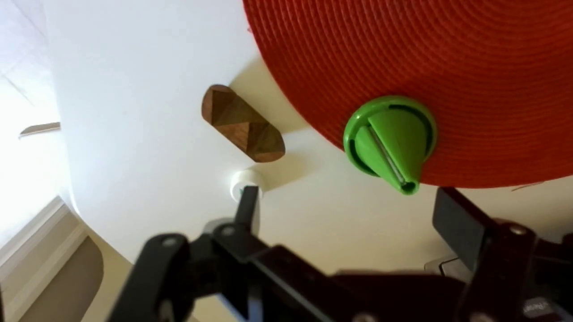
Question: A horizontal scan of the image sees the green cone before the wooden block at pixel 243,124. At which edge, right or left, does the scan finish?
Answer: left

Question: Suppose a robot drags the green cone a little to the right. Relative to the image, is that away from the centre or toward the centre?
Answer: away from the centre

